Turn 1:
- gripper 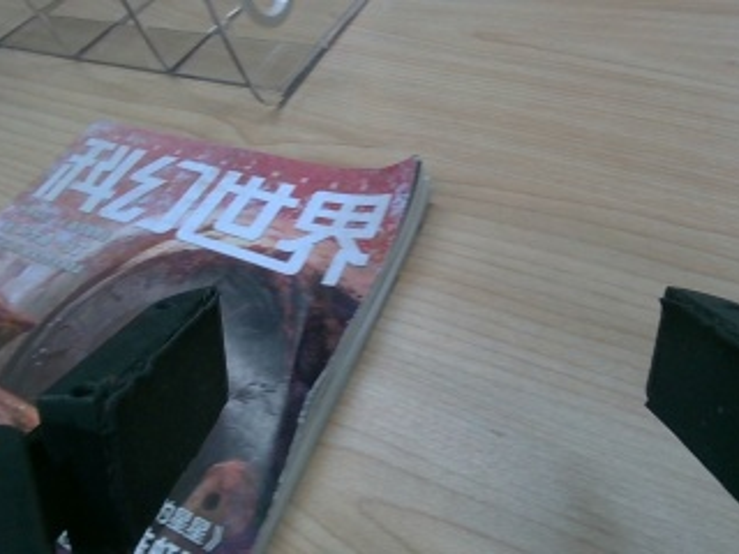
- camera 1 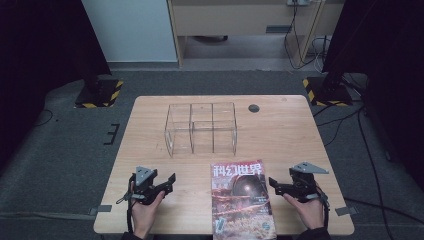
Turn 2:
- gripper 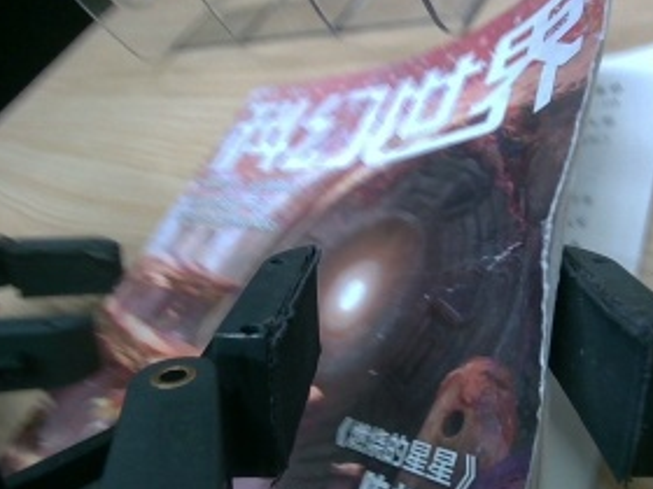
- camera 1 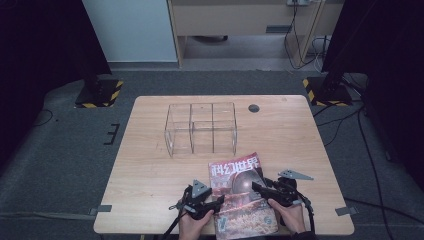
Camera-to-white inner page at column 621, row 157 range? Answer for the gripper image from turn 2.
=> About 5.4 inches.
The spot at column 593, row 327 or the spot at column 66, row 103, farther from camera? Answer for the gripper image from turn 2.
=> The spot at column 66, row 103.
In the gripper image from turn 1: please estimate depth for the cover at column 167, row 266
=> About 7.7 inches.
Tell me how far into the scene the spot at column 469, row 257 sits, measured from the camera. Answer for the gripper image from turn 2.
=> About 4.9 inches.
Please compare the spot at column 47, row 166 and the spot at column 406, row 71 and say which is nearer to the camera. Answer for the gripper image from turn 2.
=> The spot at column 406, row 71.
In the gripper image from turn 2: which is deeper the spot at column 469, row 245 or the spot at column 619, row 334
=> The spot at column 469, row 245.
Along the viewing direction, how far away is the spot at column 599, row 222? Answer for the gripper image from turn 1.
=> About 7.2 inches.
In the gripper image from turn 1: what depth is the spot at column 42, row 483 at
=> About 2.5 inches.
